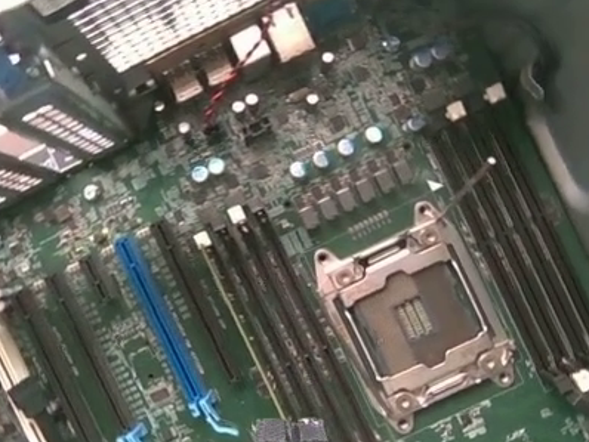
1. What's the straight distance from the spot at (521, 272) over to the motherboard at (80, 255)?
Approx. 22.7 cm
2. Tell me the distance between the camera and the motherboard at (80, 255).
Approx. 30.0 cm
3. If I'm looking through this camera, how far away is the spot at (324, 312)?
Approx. 29.8 cm
